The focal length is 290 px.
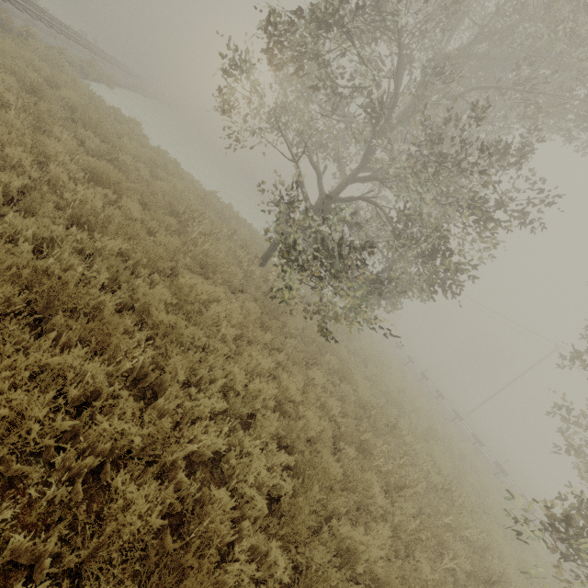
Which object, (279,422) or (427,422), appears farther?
(427,422)

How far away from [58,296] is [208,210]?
10.5 m

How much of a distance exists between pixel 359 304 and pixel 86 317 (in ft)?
21.0

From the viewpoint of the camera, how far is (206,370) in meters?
4.79

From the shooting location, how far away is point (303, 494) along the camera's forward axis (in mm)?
4180

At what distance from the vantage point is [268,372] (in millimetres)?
6609

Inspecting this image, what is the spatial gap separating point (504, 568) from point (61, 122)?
15.9 meters

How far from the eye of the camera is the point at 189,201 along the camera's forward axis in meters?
11.4

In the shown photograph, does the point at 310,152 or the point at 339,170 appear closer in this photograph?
the point at 310,152

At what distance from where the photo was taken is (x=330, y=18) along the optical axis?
6672 mm

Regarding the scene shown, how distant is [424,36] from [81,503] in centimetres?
1284

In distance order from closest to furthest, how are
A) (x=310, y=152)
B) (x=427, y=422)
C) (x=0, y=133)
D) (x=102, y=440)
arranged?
(x=102, y=440), (x=0, y=133), (x=310, y=152), (x=427, y=422)

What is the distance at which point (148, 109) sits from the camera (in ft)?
108

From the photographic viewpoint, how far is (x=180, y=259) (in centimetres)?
681

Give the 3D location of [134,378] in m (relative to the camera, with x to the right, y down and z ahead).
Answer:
(-2.15, 1.13, 3.96)

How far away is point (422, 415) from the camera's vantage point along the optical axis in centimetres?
1458

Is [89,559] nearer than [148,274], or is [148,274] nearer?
[89,559]

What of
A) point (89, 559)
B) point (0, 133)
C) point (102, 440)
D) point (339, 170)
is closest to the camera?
point (89, 559)

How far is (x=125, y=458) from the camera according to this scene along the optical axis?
3.11 meters

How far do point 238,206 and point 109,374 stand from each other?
84.8 feet

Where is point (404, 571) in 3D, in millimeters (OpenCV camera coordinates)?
(1870, 4678, 4965)

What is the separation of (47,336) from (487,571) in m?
9.16

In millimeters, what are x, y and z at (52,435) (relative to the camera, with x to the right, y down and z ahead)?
(-2142, 1253, 2611)
